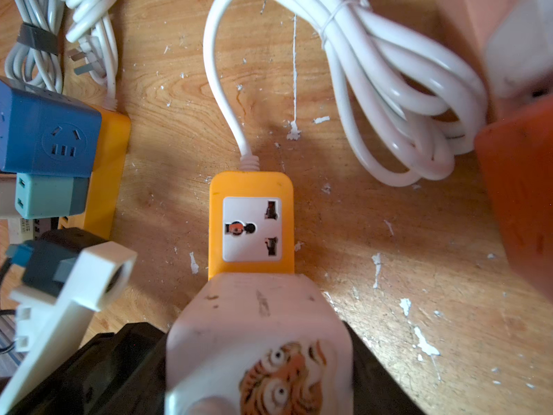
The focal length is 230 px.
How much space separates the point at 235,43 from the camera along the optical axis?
177mm

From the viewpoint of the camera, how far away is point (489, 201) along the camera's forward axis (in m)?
0.128

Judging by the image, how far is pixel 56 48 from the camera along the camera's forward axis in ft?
0.860

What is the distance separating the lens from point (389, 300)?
15.0cm

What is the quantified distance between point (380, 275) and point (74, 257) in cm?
18.3

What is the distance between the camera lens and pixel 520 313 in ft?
0.417

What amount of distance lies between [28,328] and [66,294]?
3.5 cm

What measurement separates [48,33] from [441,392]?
48.1 cm

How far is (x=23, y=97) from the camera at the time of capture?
154mm

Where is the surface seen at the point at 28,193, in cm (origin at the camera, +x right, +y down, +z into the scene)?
(-21.0, -1.1, 18.1)

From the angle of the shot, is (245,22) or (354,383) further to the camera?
(245,22)

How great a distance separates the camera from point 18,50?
0.818 ft

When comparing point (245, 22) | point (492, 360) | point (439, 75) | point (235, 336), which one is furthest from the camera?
point (245, 22)

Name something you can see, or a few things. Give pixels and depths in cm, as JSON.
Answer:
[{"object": "yellow socket strip", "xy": [251, 185], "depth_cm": 12.6}]

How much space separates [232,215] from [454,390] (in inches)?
6.08

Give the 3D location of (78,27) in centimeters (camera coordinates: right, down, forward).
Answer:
(-18.6, -15.7, 20.1)

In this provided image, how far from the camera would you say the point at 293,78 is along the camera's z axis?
6.36 inches

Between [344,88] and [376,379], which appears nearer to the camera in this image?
[376,379]
